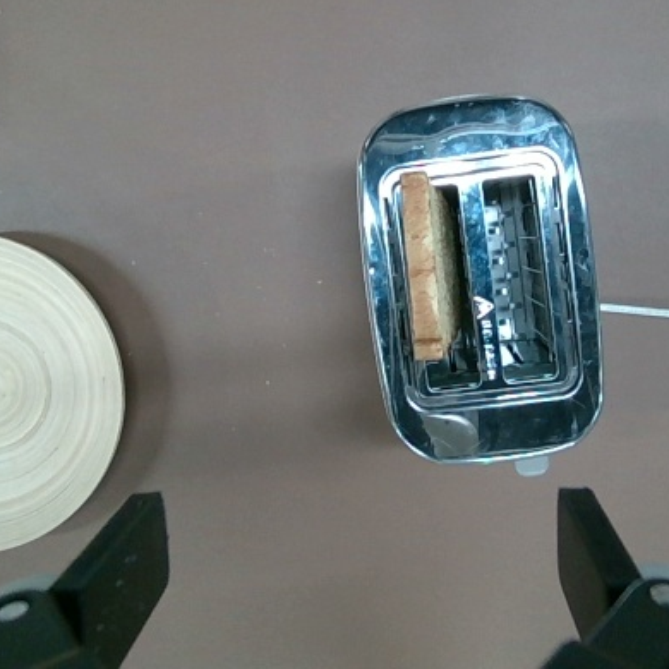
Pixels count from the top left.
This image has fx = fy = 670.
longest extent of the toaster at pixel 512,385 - 24.6 centimetres
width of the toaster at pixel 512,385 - 15.3 centimetres
